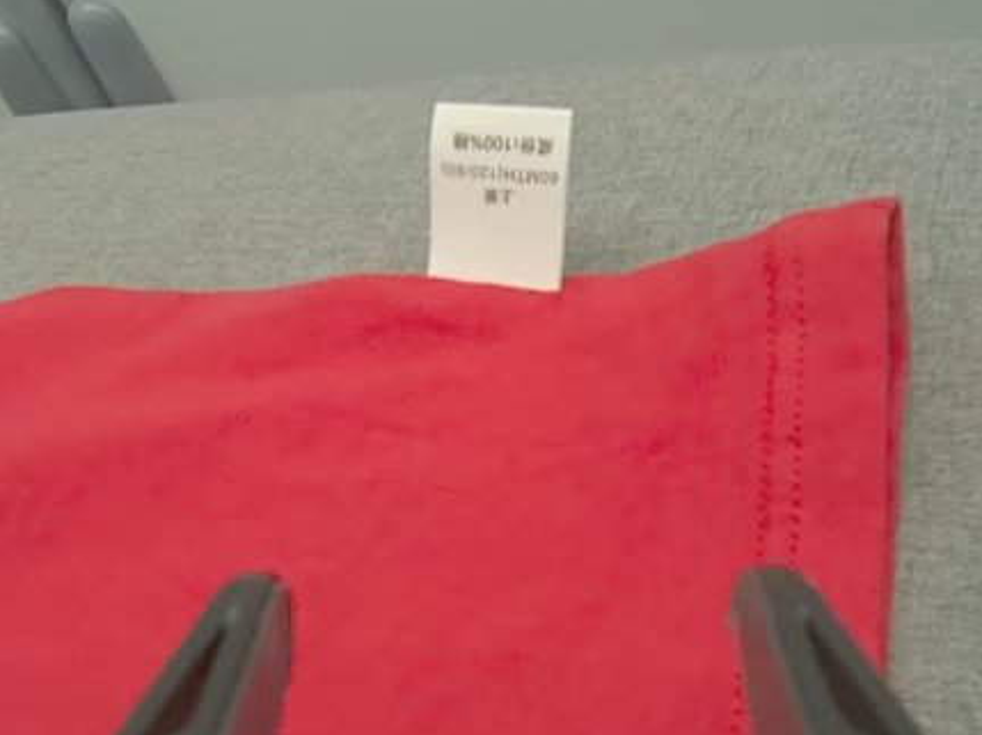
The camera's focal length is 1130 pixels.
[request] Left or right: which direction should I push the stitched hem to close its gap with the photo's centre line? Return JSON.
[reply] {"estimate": "left"}
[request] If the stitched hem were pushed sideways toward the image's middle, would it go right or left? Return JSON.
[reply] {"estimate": "left"}
